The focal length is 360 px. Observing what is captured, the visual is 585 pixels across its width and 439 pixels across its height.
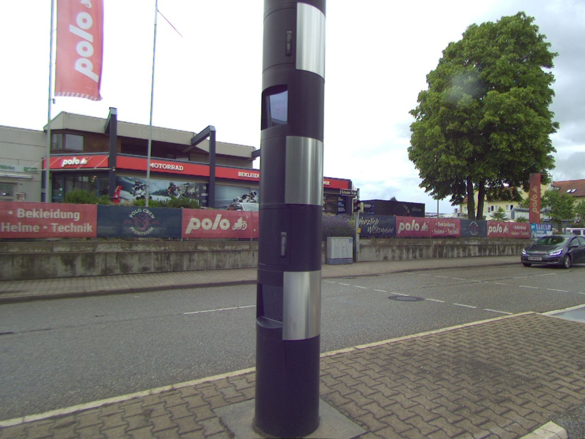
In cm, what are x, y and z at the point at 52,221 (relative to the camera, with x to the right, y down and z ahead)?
(-673, 5, 1017)

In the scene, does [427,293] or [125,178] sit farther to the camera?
[125,178]

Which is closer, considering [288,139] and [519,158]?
[288,139]

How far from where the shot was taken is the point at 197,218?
1230cm

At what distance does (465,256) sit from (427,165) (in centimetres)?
1124

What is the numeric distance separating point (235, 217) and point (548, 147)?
27357mm

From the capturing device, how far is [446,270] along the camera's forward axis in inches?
517

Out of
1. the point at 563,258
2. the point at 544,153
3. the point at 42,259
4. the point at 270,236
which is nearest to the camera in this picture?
the point at 270,236

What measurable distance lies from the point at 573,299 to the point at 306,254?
7.90m

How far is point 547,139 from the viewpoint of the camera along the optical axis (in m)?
29.3

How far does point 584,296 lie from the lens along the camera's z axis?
7.99 metres

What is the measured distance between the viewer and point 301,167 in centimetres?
235

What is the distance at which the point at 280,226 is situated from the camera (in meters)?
2.28

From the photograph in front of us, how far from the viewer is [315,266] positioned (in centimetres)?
1319

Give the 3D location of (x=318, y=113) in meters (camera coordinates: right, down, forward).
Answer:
(0.16, -0.65, 2.30)

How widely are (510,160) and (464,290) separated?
22.4 meters

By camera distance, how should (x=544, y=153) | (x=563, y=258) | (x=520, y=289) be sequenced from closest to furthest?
(x=520, y=289), (x=563, y=258), (x=544, y=153)

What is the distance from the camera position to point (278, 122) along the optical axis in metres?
2.40

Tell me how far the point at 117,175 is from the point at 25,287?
19.3m

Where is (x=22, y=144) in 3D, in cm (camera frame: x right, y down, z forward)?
(-2164, -576, 2911)

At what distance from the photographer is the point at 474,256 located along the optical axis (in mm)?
18252

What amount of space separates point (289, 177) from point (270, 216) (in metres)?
0.30

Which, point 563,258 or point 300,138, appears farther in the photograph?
point 563,258
